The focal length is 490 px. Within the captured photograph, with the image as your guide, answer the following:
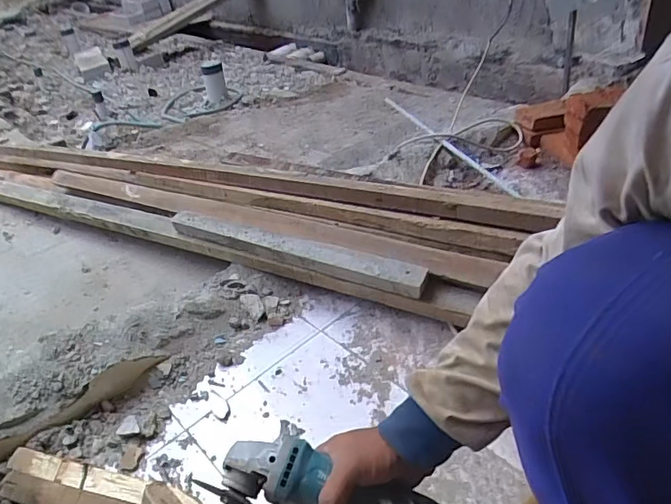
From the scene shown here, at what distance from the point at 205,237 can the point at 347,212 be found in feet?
1.026

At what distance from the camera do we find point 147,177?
1.250 meters

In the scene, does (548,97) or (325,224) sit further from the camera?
(548,97)

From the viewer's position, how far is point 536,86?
2.523 meters

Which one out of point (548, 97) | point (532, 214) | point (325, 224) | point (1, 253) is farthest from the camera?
point (548, 97)

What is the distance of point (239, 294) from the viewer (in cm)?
98.6

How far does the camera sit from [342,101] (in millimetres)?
2054

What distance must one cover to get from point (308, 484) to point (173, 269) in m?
0.746

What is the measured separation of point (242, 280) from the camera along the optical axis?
1023mm

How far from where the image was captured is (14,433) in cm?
71.8

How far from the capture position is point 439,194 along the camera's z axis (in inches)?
38.37

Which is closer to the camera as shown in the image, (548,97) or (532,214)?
(532,214)

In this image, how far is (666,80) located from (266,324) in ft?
2.654

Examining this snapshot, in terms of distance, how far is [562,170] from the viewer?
51.50 inches

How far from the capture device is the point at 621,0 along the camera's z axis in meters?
2.173

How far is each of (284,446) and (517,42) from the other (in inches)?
103.00

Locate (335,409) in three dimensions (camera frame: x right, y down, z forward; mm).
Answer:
(-1, 252, 787)

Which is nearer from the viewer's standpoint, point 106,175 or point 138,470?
point 138,470

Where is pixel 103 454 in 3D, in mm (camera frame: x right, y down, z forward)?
(-363, 317, 747)

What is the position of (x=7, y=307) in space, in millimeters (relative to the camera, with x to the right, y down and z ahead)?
(-729, 124, 1045)

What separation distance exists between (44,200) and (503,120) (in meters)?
1.330

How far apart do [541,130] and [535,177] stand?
18.6 cm

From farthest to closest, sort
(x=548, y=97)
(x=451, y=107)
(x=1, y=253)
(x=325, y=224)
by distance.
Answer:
1. (x=548, y=97)
2. (x=451, y=107)
3. (x=1, y=253)
4. (x=325, y=224)
